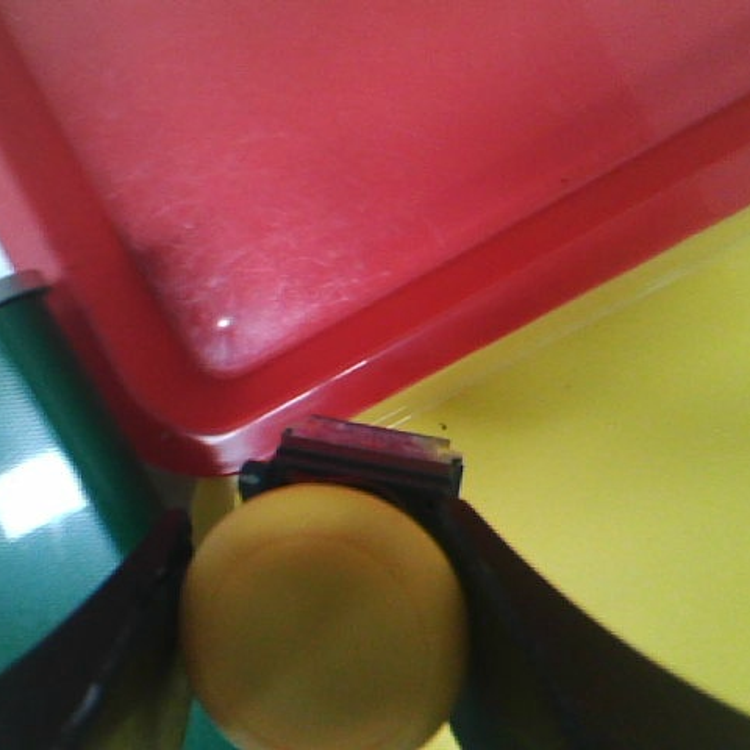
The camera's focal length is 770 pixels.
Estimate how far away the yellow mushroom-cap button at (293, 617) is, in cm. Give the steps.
Actual size ≈ 3.4 cm
Edges: (182, 617), (464, 617)
Apparent size = 464 - 182 = 282 px
Distance from the camera = focal length * actual size / apparent size = 770 * 3.4 / 282 = 9.3 cm
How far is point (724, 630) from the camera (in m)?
0.228
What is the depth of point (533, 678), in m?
0.070
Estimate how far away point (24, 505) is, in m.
0.173
